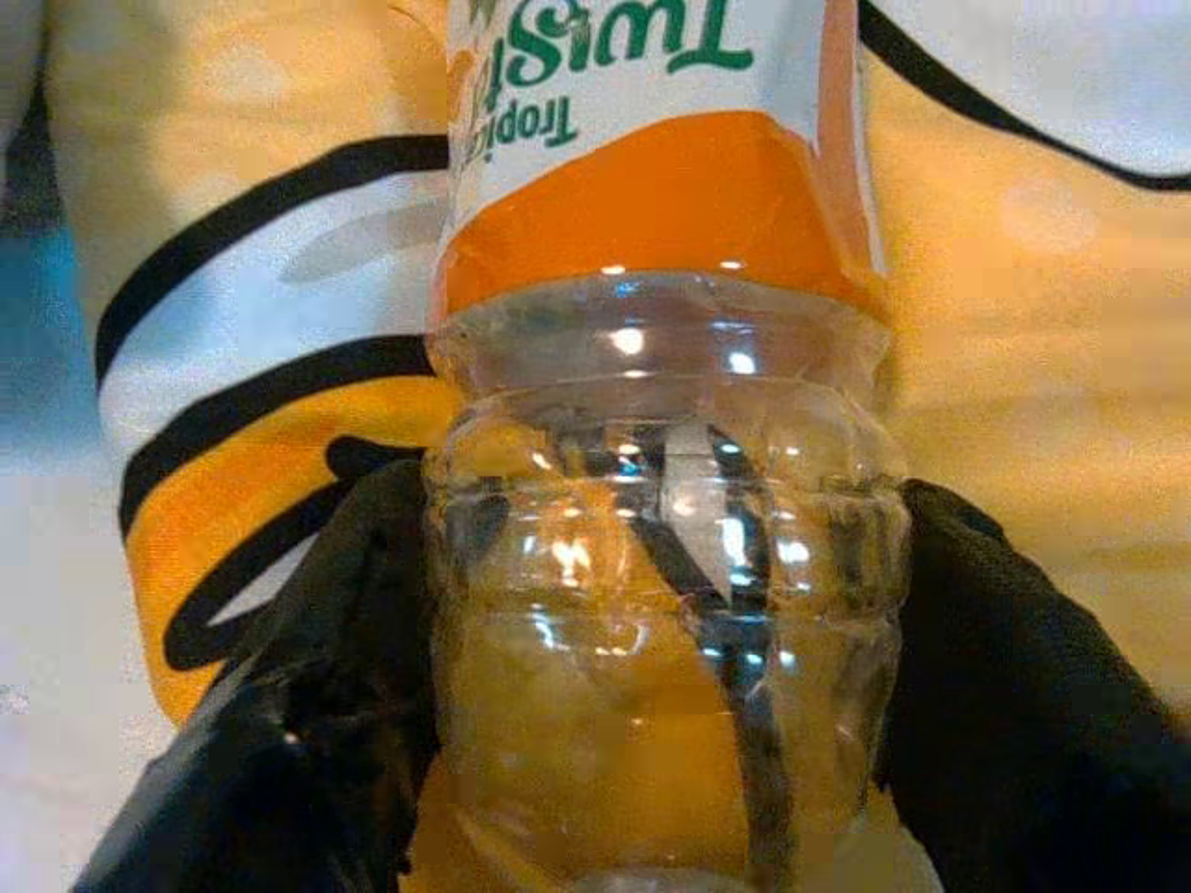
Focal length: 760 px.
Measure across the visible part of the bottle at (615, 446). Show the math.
Real span ~ 4.7 cm
Endpoints: (440, 446), (894, 446)
Apparent span = 894 - 440 = 454 px
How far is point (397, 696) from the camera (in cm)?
7.0
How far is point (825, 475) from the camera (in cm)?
7.1
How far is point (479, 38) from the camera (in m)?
0.086
